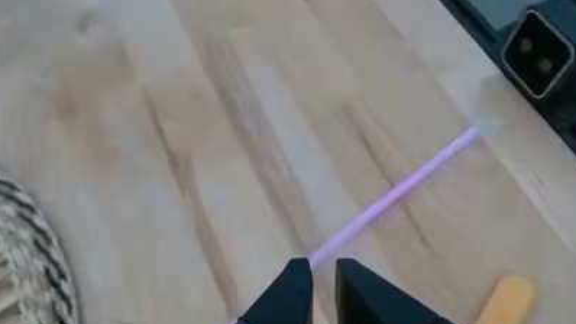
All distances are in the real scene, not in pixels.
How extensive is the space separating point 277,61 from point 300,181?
0.10m

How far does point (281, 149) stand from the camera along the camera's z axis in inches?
11.98

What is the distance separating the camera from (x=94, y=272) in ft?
0.87

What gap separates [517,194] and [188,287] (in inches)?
7.85

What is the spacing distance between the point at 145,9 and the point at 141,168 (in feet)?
0.49

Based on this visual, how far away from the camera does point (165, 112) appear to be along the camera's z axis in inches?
12.78

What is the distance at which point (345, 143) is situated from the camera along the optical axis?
30.4 cm

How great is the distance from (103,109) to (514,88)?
0.28m

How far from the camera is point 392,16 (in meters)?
0.36

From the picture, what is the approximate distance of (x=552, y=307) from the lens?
9.61 inches

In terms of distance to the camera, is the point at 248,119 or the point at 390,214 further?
the point at 248,119

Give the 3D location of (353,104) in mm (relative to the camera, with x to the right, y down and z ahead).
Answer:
(44, -38, 320)

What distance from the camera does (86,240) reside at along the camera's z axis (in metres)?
0.28

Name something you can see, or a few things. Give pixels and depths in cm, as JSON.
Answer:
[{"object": "wooden table", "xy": [171, 100], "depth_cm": 33.0}]

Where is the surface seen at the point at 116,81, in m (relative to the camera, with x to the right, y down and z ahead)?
(-0.125, -0.058, 0.341)

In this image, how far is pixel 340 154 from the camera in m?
0.30

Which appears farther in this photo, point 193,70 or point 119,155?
point 193,70

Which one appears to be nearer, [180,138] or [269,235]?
[269,235]
